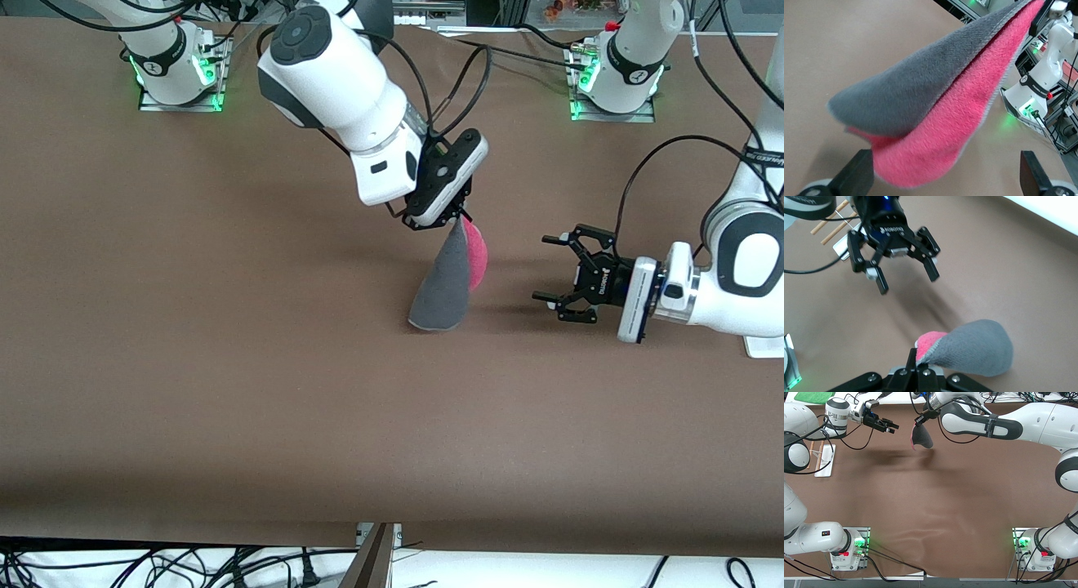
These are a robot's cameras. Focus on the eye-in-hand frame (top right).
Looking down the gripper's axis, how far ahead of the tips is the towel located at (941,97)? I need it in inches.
~2.0 in

